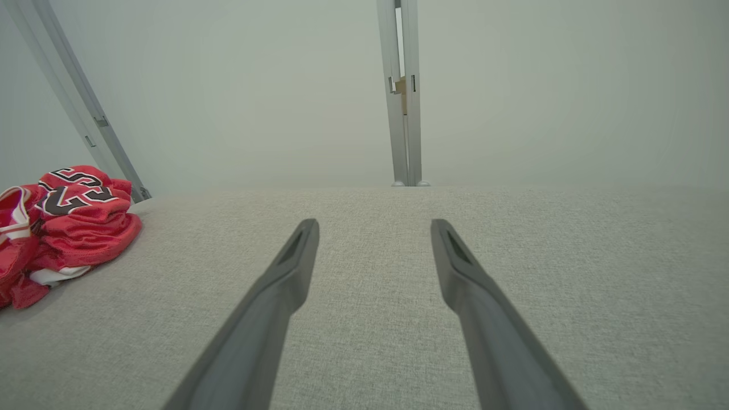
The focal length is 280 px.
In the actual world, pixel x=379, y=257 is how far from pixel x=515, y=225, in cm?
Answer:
~15.9 centimeters
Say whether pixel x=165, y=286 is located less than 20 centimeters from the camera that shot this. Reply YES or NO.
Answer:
NO
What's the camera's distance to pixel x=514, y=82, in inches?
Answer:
~22.6 inches
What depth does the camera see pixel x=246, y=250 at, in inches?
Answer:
~13.3 inches
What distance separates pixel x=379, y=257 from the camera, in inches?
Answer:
~11.6 inches
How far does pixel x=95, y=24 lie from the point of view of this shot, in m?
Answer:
~0.737 meters
